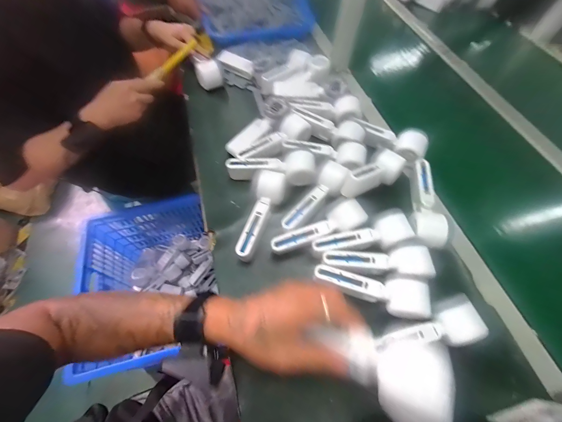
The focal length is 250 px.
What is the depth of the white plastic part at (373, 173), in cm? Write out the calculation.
Edges: (344, 196), (401, 156)
Actual span: about 12.4 cm
Apparent span = sqrt((401 - 344)^2 + (196 - 156)^2) = 70 px
Depth = focal length * actual span / apparent span = 250 * 12.4 / 70 = 44.3 cm
